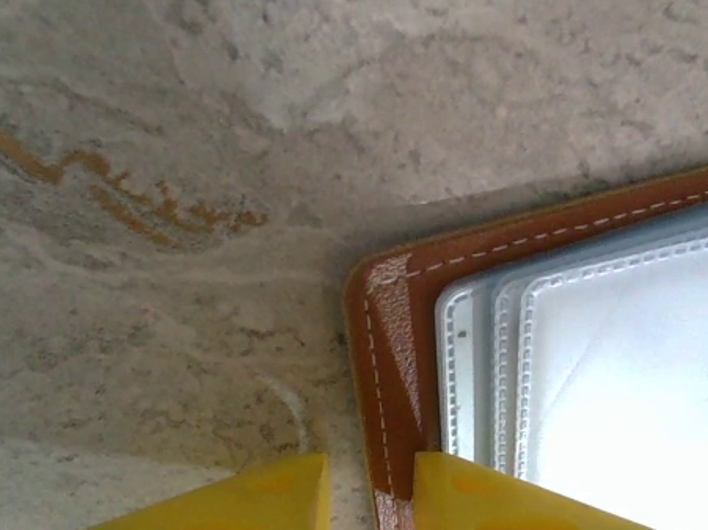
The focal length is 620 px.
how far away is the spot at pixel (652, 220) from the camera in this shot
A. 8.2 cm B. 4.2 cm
A.
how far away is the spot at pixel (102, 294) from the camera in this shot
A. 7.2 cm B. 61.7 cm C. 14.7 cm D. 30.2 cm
A.
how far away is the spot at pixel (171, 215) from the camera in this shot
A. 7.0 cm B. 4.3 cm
A.
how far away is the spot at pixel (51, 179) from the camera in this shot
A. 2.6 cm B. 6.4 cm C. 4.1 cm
B.
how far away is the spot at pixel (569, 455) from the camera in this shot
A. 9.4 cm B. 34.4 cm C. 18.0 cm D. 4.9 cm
A.
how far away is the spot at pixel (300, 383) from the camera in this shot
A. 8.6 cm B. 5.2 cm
A.
